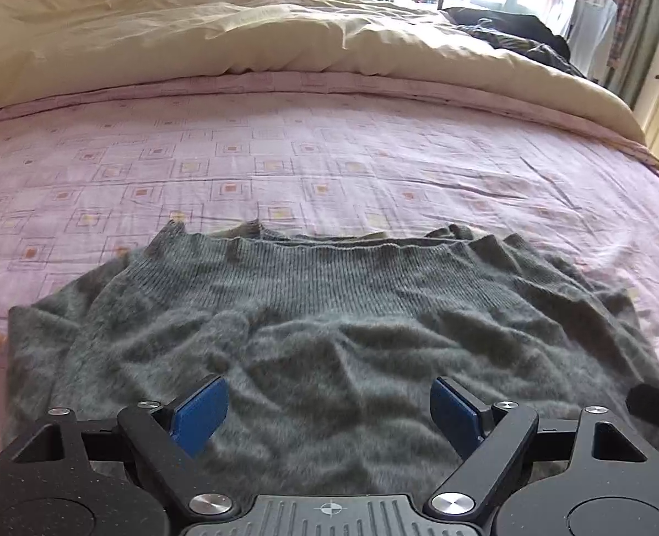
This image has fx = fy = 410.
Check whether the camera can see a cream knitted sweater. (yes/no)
No.
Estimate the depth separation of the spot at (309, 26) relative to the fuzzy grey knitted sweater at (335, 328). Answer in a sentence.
Relative to the fuzzy grey knitted sweater at (335, 328), the spot at (309, 26) is further back by 331mm.
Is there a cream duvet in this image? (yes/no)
Yes.
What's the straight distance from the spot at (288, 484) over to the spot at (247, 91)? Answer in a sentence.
A straight line from the spot at (288, 484) to the spot at (247, 91) would be 539mm long.
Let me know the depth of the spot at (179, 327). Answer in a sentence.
Measured from the camera, the spot at (179, 327) is 213mm away.
